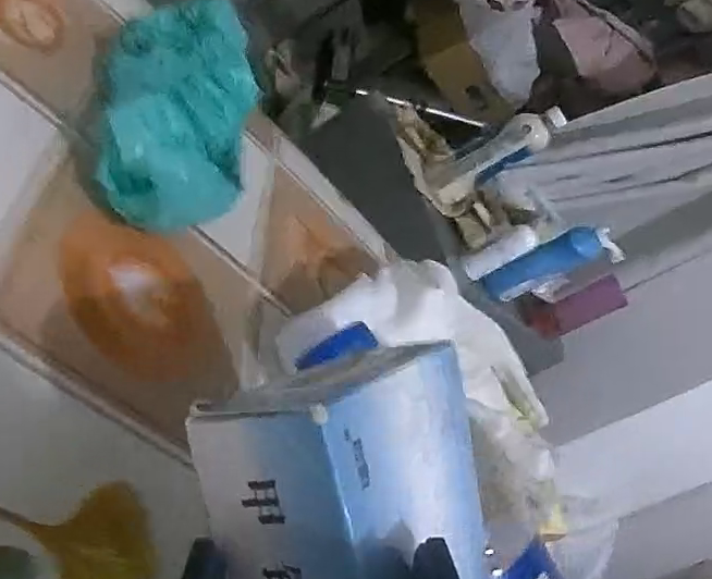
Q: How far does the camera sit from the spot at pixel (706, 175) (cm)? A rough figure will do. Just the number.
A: 122
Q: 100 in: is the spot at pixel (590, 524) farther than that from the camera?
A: No
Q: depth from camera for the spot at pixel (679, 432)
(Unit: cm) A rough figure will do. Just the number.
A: 128
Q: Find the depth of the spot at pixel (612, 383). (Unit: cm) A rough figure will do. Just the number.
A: 126
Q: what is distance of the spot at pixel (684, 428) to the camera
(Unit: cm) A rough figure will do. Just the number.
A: 126
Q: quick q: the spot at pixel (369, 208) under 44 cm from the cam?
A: No
